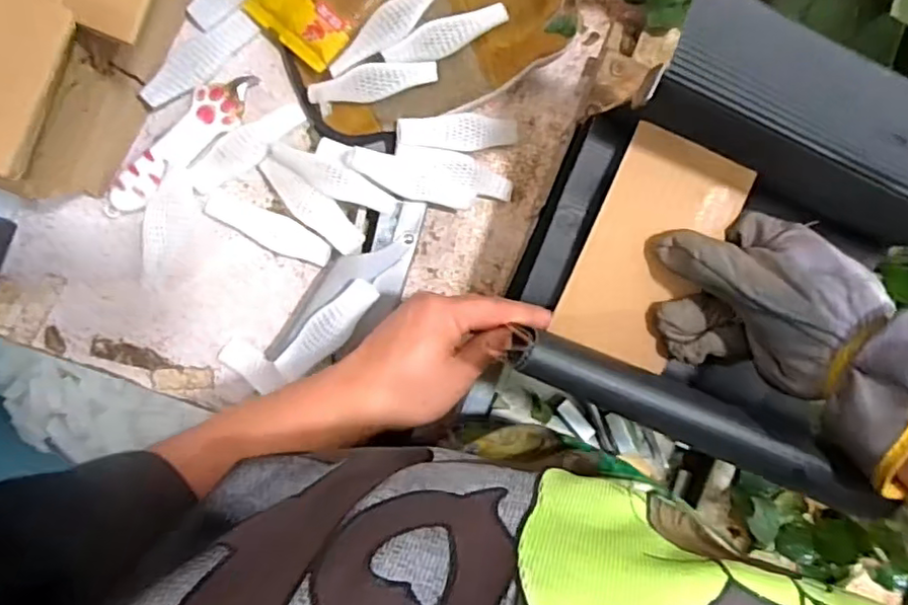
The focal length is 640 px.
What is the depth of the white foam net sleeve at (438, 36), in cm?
44.6
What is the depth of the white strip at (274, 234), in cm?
47.1
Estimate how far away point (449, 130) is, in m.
0.463
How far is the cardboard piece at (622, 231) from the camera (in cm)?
39.0
